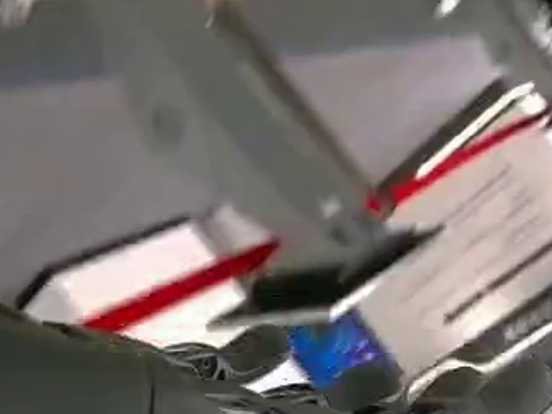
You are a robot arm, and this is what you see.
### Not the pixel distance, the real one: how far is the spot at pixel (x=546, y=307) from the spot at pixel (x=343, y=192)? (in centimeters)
~722.1 cm

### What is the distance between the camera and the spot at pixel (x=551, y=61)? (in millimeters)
It's 3466 mm away.

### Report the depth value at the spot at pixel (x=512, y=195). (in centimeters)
About 795.1 cm from the camera.

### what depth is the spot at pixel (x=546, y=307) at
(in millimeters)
Depth: 8058 mm.

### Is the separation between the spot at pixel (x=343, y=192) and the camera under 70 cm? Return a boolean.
False

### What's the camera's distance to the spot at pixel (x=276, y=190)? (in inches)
Around 57.7 in.

